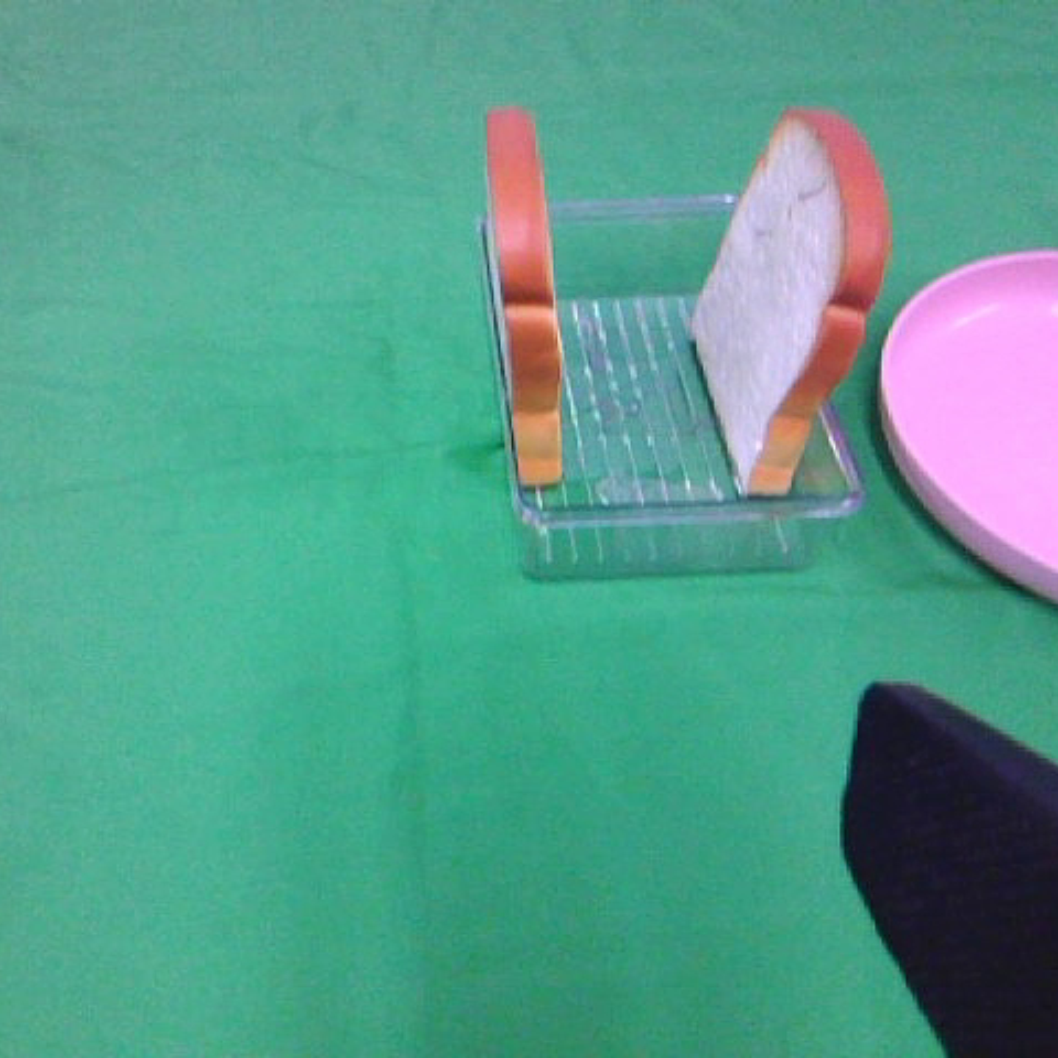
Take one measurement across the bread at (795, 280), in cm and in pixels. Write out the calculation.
Physical size: about 14.0 cm
Endpoints: (727, 447), (856, 133)
Size in the image = sqrt((856 - 727)^2 + (447 - 133)^2) = 339 px
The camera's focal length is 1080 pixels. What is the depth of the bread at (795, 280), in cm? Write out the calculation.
Depth = focal length * physical size / size in the image = 1080 * 14.0 / 339 = 44.6 cm
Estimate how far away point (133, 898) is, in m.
0.374
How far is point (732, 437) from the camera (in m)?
0.486
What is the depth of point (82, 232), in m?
0.607
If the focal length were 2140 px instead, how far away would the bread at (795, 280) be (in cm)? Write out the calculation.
Depth = focal length * physical size / size in the image = 2140 * 14.0 / 339 = 88.4 cm
